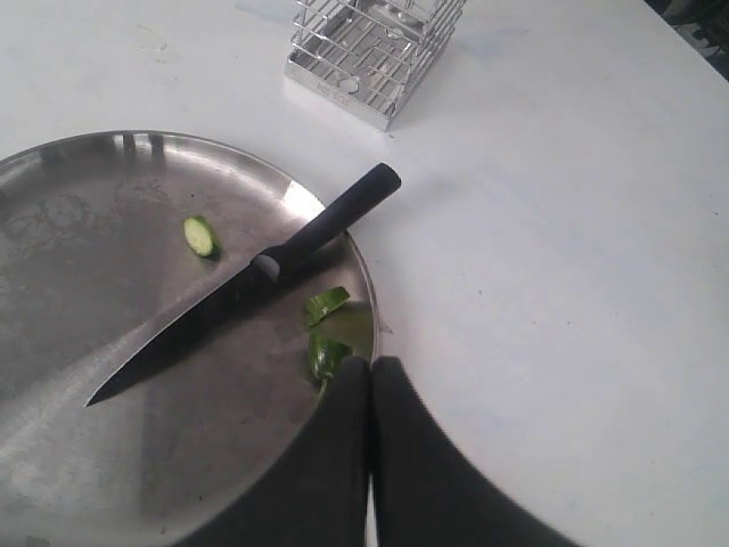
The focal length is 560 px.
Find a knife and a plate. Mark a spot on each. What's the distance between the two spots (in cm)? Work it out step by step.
Knife: pixel (271, 267), depth ≈ 33.1 cm
Plate: pixel (138, 467), depth ≈ 26.6 cm
Gap across the image ≈ 10.5 cm
Depth gap = 33.1 − 26.6 = 6.5 cm
Distance = √(gap across the image² + depth gap²) = √(10.5² + 6.5²) = 12.3 cm
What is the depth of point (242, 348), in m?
0.32
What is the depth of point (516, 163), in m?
0.49
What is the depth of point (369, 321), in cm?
34.2
